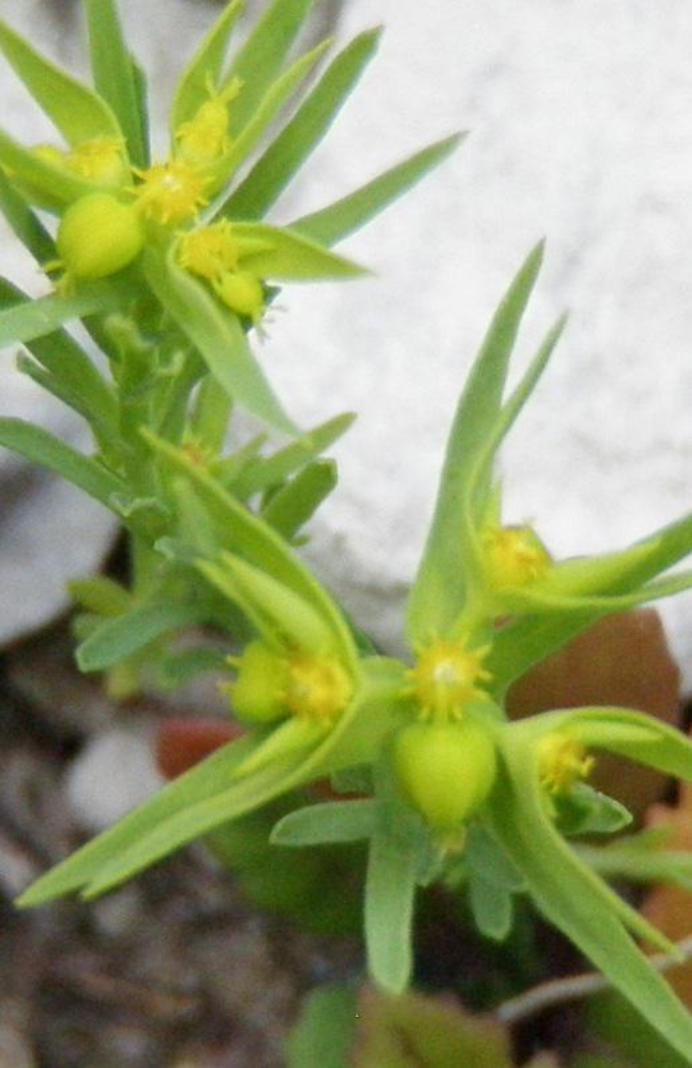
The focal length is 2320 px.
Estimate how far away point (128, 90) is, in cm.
6.7
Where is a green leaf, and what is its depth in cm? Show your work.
Pixel: (461, 461)
Edges: (418, 641), (536, 246)
Size in pixels = sqrt((536 - 418)^2 + (641 - 246)^2) = 412 px
Actual size: about 1.2 cm
Depth = focal length * actual size / size in pixels = 2320 * 1.2 / 412 = 6.8 cm
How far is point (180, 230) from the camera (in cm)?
6.3
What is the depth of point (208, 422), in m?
0.078
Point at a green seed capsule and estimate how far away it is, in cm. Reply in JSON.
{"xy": [445, 770], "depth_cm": 6.0}
